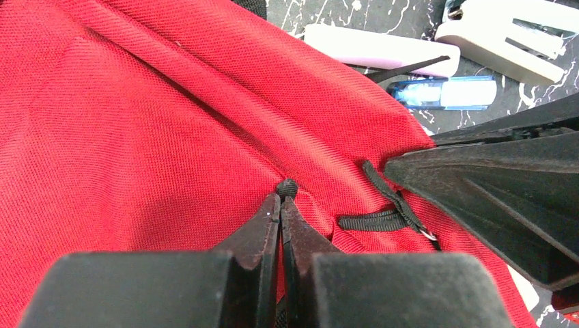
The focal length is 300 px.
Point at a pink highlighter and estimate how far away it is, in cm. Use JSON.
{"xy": [358, 47], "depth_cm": 20.9}
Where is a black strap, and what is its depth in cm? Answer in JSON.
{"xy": [384, 74], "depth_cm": 22.0}
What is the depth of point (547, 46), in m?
0.223
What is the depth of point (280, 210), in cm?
13.4
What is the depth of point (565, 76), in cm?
25.6
